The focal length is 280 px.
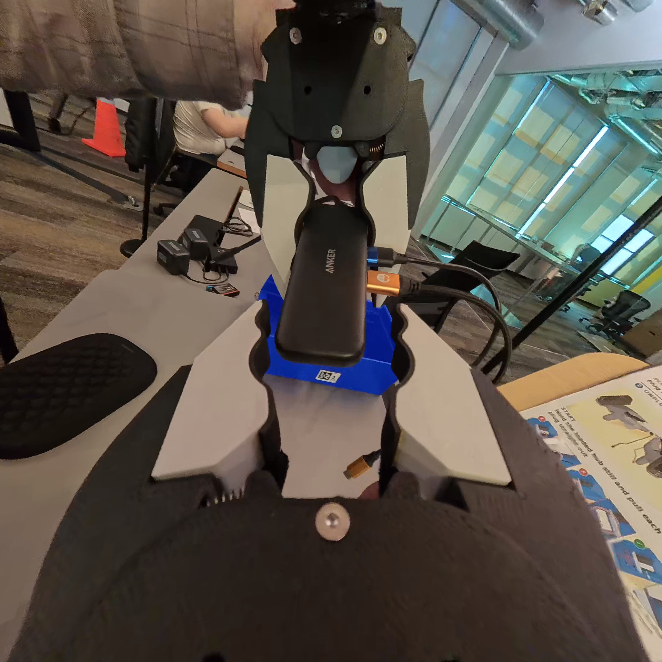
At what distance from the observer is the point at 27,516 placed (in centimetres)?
26.5

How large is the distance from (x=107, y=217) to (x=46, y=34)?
2.33m

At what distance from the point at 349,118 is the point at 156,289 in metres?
0.55

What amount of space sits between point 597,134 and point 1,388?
7417mm

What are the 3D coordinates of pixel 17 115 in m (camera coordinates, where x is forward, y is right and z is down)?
(0.396, -0.447, -0.307)

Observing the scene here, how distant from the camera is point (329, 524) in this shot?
0.172 ft

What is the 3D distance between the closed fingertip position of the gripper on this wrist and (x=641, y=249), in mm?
7174

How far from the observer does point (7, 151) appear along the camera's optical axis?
6.831 feet

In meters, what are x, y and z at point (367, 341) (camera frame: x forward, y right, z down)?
(0.690, 0.091, 0.027)

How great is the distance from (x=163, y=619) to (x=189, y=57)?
11.26 inches

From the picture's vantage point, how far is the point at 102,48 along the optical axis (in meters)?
0.19

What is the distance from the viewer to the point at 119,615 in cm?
3.9

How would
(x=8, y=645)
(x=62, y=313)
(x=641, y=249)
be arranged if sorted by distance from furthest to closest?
1. (x=641, y=249)
2. (x=62, y=313)
3. (x=8, y=645)

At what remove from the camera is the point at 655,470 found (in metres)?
0.25

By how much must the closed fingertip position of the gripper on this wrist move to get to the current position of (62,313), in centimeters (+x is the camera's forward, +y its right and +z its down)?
(28.6, -42.5, -1.2)

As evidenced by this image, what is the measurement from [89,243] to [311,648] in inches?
89.52

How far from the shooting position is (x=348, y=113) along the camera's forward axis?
0.474ft

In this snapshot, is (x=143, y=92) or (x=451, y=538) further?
(x=143, y=92)

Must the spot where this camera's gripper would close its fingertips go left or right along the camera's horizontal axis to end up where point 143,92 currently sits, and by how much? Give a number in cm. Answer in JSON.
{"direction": "left", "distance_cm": 15.4}

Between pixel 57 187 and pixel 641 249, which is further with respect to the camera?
pixel 641 249

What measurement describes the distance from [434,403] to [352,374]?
44.9cm

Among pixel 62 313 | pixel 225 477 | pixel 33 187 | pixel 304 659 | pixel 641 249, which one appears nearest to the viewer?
pixel 304 659

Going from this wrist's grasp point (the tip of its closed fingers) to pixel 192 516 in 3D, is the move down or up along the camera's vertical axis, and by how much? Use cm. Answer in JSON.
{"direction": "down", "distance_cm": 4.8}

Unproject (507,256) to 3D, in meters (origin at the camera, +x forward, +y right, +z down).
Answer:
(1.226, 0.777, -0.331)

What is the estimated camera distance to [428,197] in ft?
15.97

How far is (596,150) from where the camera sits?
15.953ft
